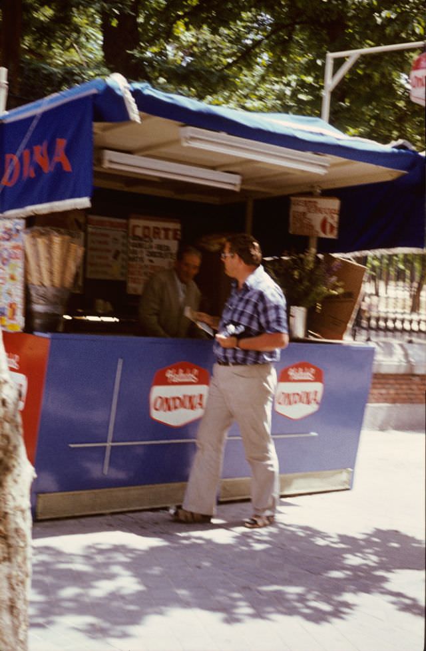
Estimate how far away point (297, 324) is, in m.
7.715
